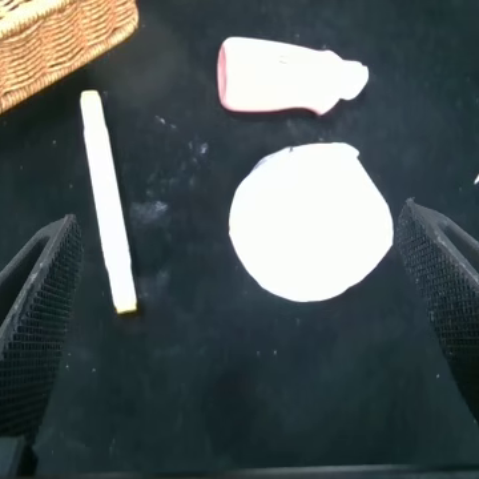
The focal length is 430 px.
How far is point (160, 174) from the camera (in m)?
0.299
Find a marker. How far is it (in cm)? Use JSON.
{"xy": [107, 200], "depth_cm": 27.5}
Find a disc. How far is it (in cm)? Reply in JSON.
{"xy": [309, 226], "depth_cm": 27.3}
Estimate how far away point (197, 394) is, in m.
0.262
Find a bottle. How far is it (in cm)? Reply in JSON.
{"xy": [286, 76], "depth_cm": 31.2}
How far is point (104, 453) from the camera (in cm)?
24.3
